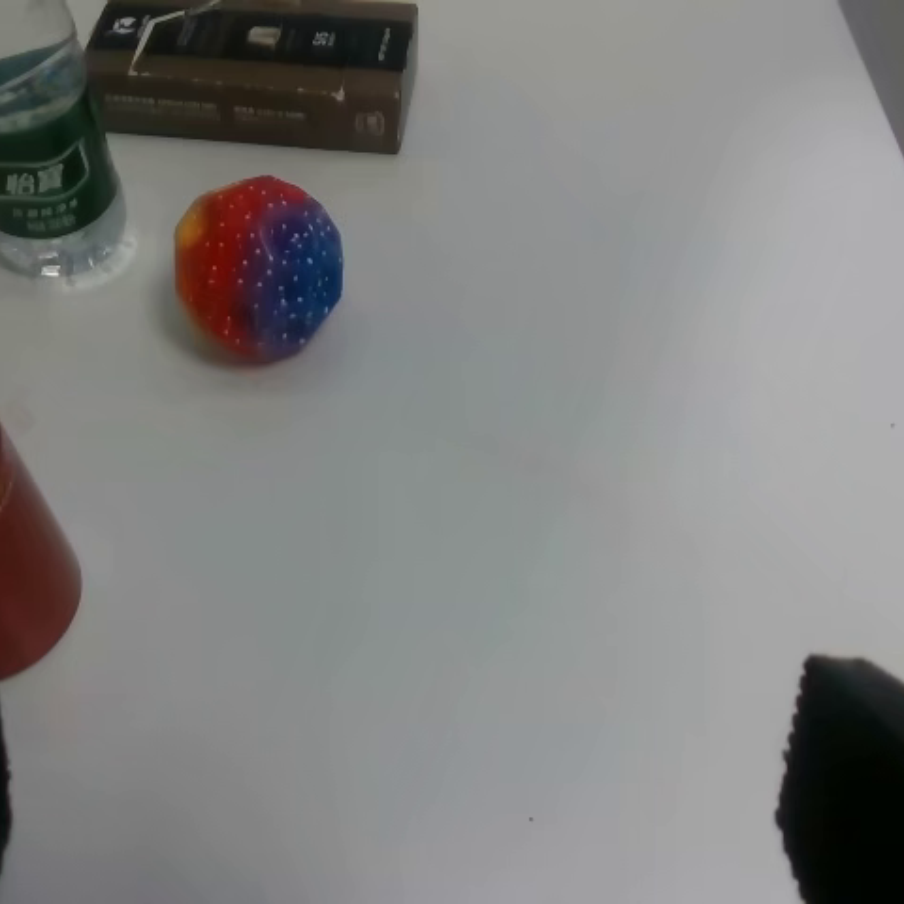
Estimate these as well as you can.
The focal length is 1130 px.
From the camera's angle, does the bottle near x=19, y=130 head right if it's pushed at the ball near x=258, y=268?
yes
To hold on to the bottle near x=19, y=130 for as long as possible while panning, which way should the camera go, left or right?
left
